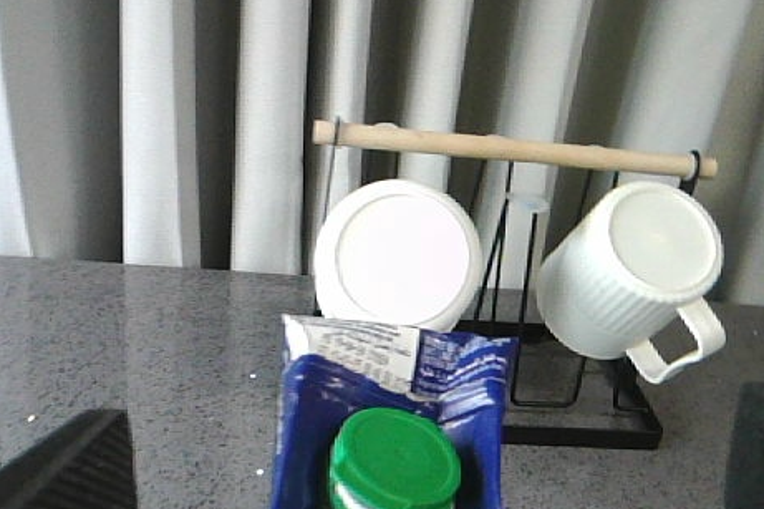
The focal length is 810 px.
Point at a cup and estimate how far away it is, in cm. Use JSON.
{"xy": [637, 266], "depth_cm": 43.4}
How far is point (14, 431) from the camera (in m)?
0.46
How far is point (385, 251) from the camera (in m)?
0.41
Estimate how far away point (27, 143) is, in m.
0.60
